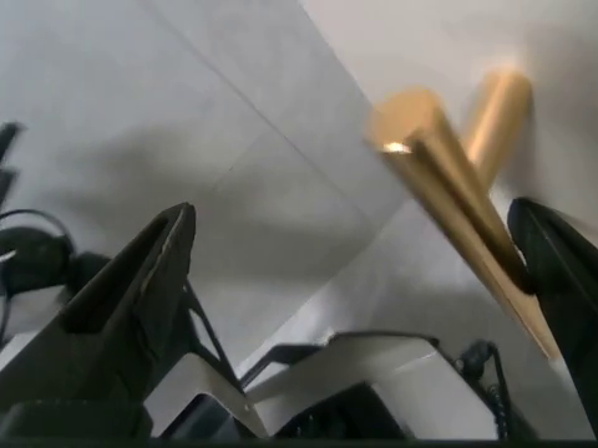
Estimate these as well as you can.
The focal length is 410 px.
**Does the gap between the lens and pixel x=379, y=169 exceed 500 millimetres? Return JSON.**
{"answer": true}

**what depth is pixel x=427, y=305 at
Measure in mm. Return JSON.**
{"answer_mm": 796}

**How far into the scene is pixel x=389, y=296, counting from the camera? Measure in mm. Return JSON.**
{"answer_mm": 859}

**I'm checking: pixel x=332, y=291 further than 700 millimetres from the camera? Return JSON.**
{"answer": true}

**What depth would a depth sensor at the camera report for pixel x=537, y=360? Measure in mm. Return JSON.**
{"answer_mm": 640}

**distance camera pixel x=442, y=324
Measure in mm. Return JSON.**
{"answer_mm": 763}

